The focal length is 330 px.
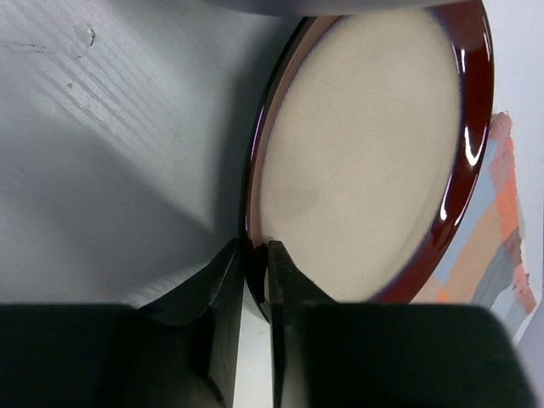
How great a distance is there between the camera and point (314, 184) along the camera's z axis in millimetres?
159

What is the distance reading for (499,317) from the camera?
48.9 cm

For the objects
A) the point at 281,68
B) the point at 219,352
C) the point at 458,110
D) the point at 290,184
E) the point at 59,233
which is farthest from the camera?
the point at 458,110

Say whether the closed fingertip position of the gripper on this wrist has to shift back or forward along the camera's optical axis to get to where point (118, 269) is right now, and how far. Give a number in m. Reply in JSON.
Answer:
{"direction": "back", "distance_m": 0.032}

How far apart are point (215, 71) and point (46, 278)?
89 millimetres

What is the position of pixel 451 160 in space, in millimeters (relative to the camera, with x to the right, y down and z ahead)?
(132, -35, 238)

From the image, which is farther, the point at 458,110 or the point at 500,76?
the point at 500,76

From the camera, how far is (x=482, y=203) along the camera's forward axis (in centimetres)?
31.0

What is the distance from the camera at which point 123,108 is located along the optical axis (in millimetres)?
103

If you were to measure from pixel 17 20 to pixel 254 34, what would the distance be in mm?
73

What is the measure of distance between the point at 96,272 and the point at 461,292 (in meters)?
0.364

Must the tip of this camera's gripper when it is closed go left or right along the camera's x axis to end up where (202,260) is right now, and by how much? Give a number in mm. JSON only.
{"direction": "left", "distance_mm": 22}

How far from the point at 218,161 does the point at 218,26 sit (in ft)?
0.155

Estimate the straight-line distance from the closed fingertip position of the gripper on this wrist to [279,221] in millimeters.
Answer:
16

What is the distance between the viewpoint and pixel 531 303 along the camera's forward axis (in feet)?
1.817

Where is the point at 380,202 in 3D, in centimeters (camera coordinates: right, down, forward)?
(6.7, -0.4, 19.9)

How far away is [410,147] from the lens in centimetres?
20.2

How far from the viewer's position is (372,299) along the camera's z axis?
0.756ft

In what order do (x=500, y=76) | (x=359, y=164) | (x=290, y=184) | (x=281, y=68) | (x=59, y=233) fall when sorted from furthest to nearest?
(x=500, y=76)
(x=359, y=164)
(x=290, y=184)
(x=281, y=68)
(x=59, y=233)

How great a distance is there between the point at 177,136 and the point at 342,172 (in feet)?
0.291

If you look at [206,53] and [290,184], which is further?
[290,184]

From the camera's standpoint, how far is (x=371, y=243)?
0.207m

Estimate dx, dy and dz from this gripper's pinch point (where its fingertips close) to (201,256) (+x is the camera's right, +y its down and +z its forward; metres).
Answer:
(-0.022, 0.002, -0.012)

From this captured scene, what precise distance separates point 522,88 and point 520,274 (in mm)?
310

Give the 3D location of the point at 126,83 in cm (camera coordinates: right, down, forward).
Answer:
(-4.4, -3.9, 10.2)

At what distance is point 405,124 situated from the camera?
19.2 cm
